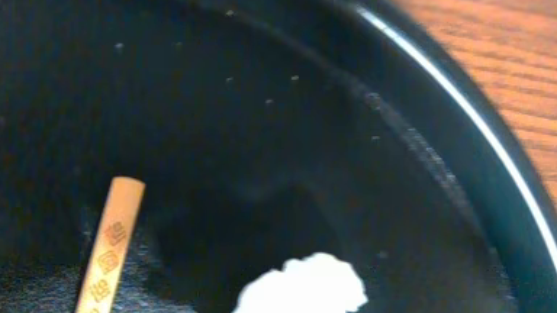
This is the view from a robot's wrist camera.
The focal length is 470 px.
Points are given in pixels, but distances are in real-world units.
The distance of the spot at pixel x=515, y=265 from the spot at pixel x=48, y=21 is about 167 mm.
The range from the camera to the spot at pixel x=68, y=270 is 118 mm.
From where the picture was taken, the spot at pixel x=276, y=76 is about 140 mm away.
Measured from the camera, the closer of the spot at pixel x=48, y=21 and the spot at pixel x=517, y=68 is the spot at pixel x=48, y=21.
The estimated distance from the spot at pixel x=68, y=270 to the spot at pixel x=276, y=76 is 77 mm.
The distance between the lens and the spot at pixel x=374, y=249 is 152 mm.
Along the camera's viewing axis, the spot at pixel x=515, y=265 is 167 mm out.
